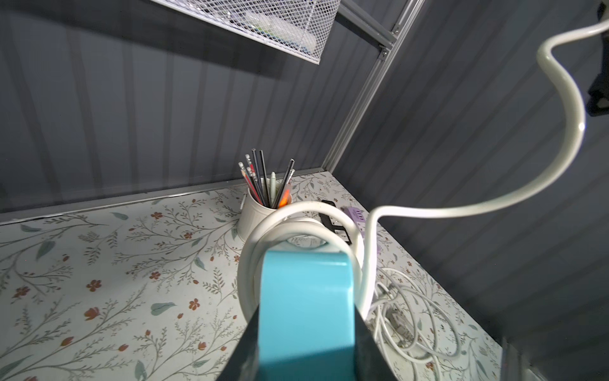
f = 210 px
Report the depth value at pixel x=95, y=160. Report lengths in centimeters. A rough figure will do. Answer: About 39 centimeters.
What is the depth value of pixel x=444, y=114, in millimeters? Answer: About 604 millimeters.
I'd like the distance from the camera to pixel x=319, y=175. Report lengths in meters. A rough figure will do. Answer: About 0.81 meters.
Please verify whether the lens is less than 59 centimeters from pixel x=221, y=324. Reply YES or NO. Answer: YES.
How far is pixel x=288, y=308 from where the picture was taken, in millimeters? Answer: About 67 millimeters.
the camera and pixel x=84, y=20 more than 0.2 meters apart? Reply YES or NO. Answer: YES.
